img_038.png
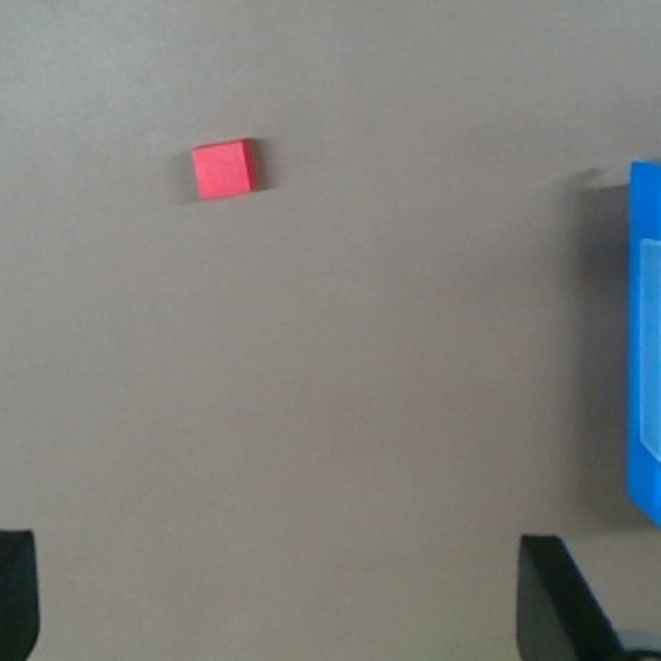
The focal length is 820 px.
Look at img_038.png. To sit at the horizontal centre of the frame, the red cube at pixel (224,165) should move right.
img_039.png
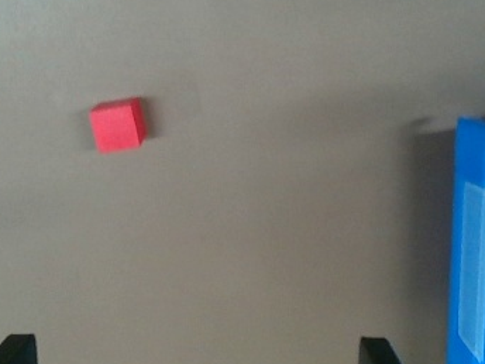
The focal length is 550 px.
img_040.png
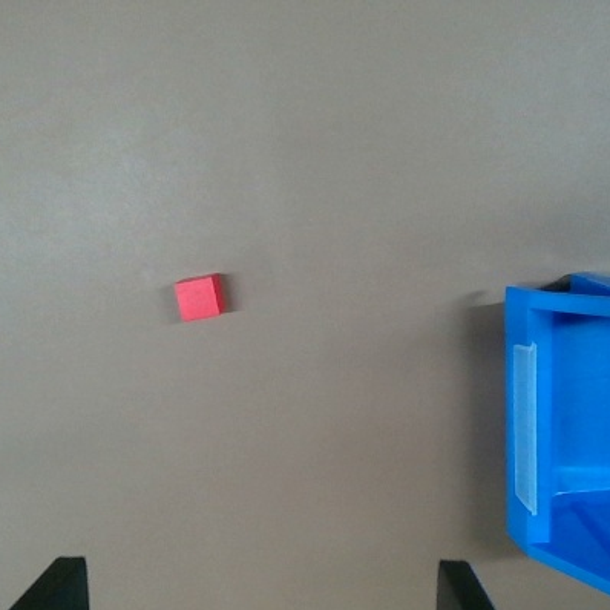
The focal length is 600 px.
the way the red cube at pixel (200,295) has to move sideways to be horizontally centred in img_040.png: right.
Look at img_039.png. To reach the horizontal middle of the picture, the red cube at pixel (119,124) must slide right.
